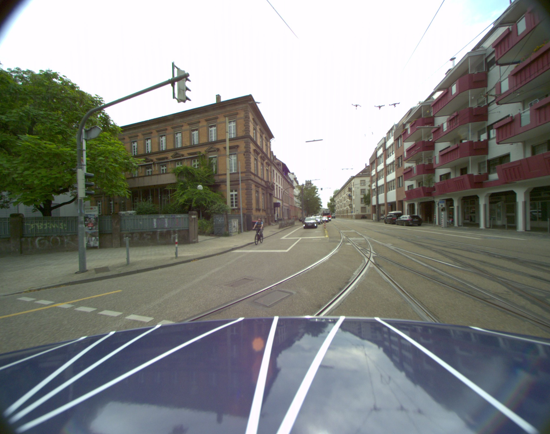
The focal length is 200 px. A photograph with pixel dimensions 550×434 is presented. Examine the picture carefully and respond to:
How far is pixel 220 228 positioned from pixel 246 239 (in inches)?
96.7

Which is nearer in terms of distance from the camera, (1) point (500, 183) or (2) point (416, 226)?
(1) point (500, 183)

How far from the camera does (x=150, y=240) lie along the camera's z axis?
1103cm

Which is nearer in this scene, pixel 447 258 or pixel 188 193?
pixel 447 258

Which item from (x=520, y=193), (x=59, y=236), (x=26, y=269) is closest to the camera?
(x=26, y=269)

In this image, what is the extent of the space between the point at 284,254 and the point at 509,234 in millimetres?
16842

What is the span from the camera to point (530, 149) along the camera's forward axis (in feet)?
42.1

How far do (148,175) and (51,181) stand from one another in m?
23.5

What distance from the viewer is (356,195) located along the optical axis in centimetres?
6943

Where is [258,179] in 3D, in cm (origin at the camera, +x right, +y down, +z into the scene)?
(-223, -492, 2578)

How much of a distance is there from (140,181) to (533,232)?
36861mm

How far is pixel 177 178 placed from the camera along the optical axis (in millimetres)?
22632

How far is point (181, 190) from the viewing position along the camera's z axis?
2099 cm

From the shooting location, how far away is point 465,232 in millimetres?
16036

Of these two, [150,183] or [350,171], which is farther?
[150,183]

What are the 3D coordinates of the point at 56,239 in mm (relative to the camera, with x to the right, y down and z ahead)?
(-10532, 1097, 9527)

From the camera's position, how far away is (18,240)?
8969 millimetres

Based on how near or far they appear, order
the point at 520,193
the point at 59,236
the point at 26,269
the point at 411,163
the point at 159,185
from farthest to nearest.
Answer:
the point at 411,163 > the point at 159,185 > the point at 520,193 > the point at 59,236 > the point at 26,269

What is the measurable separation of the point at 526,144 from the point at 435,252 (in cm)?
1268

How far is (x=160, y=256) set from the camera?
893 centimetres

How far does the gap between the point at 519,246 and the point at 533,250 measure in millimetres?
1317

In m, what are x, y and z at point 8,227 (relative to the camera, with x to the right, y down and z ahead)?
(-12.05, 0.49, 8.95)

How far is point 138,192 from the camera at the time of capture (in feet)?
94.0
